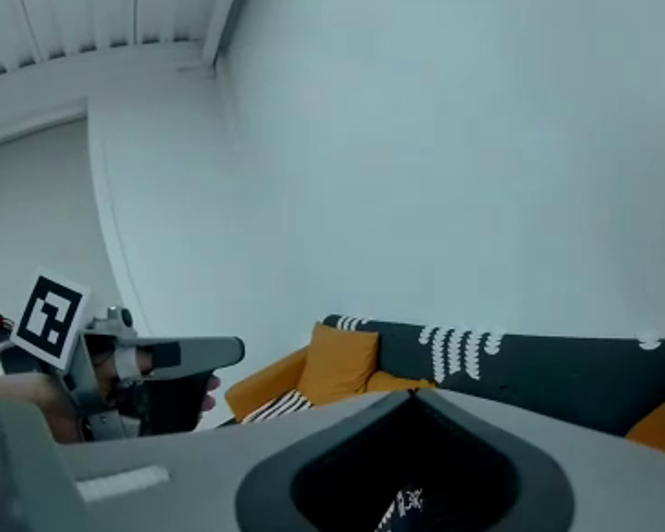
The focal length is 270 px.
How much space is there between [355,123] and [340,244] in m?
0.51

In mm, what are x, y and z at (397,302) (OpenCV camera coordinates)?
(239, 140, 1019)

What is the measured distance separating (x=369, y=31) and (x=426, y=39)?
0.26 metres

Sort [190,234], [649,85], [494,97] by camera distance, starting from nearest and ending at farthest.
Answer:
[649,85]
[494,97]
[190,234]

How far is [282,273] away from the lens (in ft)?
6.26

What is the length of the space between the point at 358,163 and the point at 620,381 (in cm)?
102.6

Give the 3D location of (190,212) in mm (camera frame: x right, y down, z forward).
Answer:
(-1009, -360, 1957)

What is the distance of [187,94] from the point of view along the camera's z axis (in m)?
1.97

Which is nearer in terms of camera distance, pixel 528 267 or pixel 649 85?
pixel 649 85

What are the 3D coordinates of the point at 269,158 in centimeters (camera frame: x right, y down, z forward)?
(-38.7, -62.1, 161.2)

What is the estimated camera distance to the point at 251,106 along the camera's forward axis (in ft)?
5.57

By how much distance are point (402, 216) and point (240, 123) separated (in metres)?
1.63

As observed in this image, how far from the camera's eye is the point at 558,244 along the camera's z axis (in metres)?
0.48

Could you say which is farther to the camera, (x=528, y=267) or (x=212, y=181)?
(x=212, y=181)

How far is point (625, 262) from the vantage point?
354 millimetres

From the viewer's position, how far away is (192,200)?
1.97 meters

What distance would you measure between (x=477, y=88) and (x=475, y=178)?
0.749 ft

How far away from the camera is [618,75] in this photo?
26.9 cm

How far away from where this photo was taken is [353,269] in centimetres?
119.6

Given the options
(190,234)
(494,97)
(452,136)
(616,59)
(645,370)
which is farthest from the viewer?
(190,234)

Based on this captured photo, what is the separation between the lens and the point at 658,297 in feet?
0.99

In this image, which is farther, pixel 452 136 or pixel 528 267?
pixel 452 136

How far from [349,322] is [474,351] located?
70.4cm
